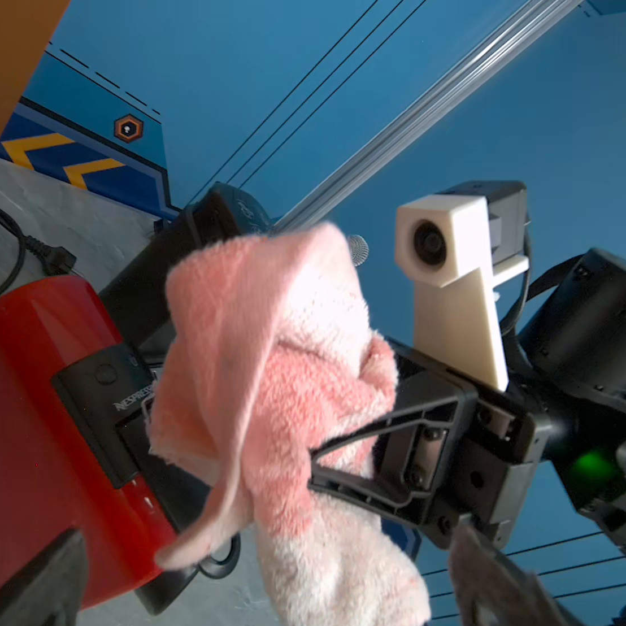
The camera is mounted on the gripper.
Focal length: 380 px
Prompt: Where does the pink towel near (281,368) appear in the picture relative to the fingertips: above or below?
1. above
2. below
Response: 1

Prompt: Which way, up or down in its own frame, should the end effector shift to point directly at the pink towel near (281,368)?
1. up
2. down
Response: 1

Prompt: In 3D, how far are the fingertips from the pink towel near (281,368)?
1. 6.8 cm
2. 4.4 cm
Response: 2

